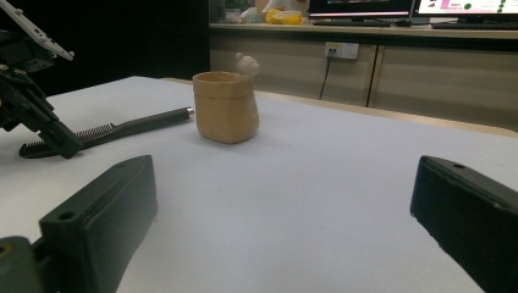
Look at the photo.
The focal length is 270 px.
Would the cup go between two walls 4.7cm apart? Write 1 for yes and 0 for no. -> 0
